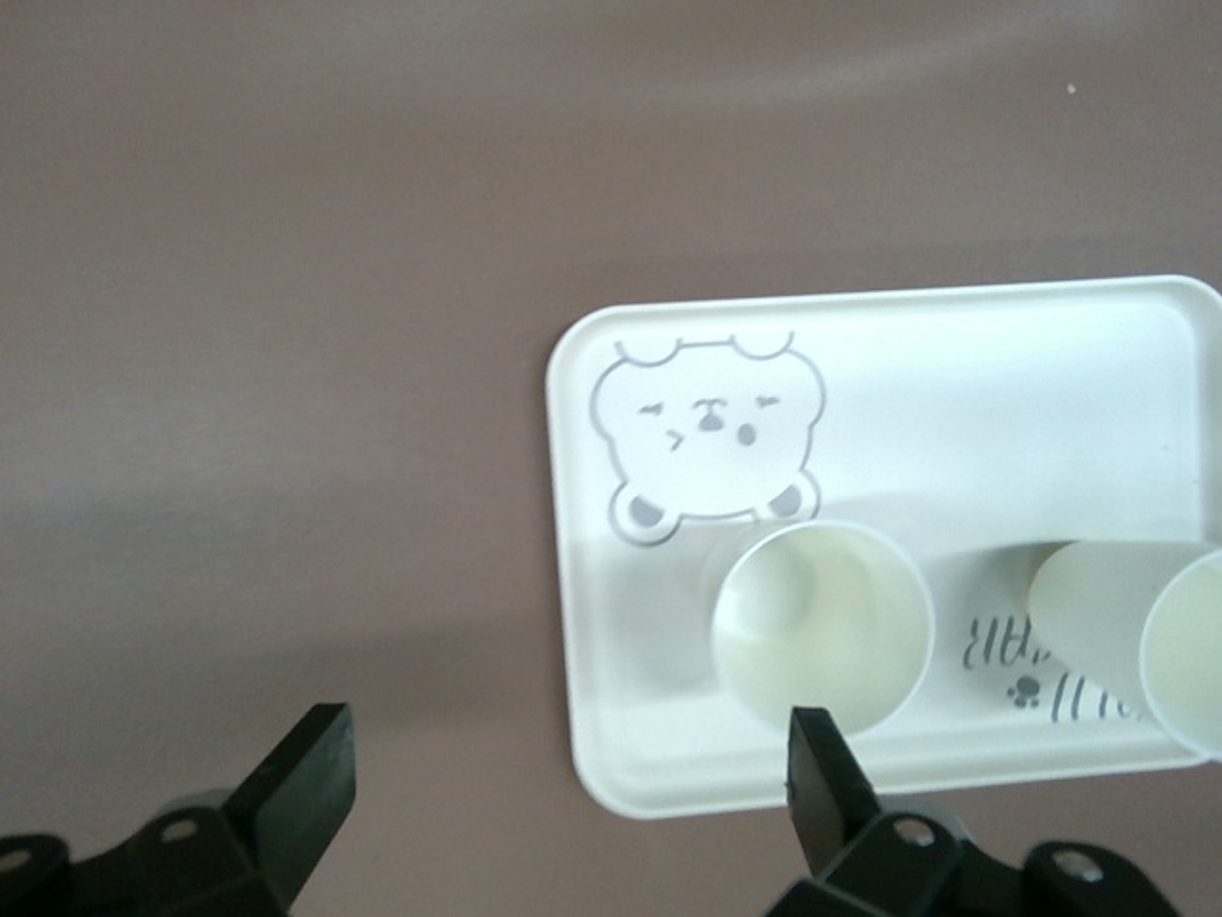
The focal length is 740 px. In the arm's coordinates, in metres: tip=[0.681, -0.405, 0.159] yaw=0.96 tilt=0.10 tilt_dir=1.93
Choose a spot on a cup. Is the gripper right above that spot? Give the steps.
Cup: at (825, 606)
Spot straight below the gripper: (574, 608)
Error right in the image ≈ 0.112 m
Error up in the image ≈ -0.003 m
Image right, in the arm's axes = (cos(yaw), sin(yaw)) = (cos(0.96), sin(0.96)) = (0.574, 0.819)
Image up, in the arm's axes = (-sin(yaw), cos(yaw)) = (-0.819, 0.574)
Move = error right × image right + error up × image up = 0.112 × (0.574, 0.819) + (-0.003) × (-0.819, 0.574) = (0.067, 0.090) m
New position = tip + move = (0.681, -0.405) + (0.067, 0.090) = (0.748, -0.315) m
Length of the move = √(0.067² + 0.090²) = 0.112 m
Lined up (within 0.02 m)? 0.112 ≥ 0.02, so no
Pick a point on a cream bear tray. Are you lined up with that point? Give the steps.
Cream bear tray: at (990, 425)
Spot straight below the gripper: (574, 608)
Error right in the image ≈ 0.189 m
Error up in the image ≈ 0.076 m
Image right, in the arm's axes = (cos(yaw), sin(yaw)) = (cos(0.96), sin(0.96)) = (0.574, 0.819)
Image up, in the arm's axes = (-sin(yaw), cos(yaw)) = (-0.819, 0.574)
Move = error right × image right + error up × image up = 0.189 × (0.574, 0.819) + 0.076 × (-0.819, 0.574) = (0.046, 0.198) m
New position = tip + move = (0.681, -0.405) + (0.046, 0.198) = (0.727, -0.207) m
Length of the move = √(0.046² + 0.198²) = 0.203 m
Lined up (within 0.02 m)? 0.203 ≥ 0.02, so no
